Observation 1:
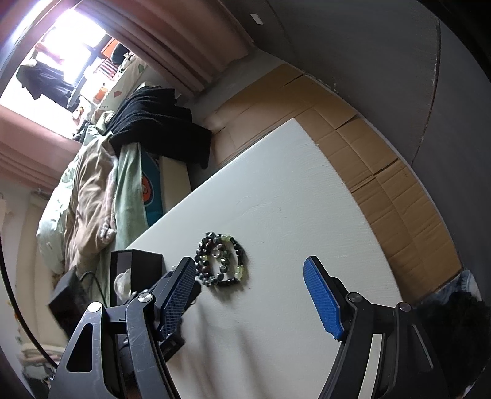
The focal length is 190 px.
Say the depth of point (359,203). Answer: 53.9 centimetres
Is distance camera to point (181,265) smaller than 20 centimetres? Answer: Yes
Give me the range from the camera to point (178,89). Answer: 114.4 centimetres
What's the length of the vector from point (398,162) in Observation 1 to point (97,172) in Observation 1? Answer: 110.4 centimetres
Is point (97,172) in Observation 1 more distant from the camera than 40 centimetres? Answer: Yes
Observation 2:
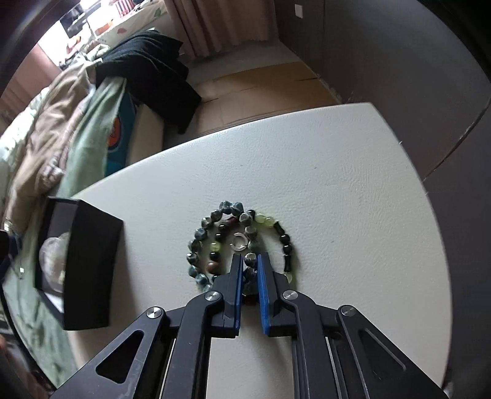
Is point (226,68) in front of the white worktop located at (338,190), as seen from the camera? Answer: No
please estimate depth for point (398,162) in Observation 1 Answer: 48.8 centimetres
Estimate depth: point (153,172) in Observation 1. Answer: 67.7 centimetres
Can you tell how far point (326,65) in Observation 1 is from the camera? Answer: 55.7 centimetres
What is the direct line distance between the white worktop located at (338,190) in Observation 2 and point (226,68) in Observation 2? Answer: 121.4 centimetres
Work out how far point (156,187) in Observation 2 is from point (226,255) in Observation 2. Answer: 9.5 centimetres
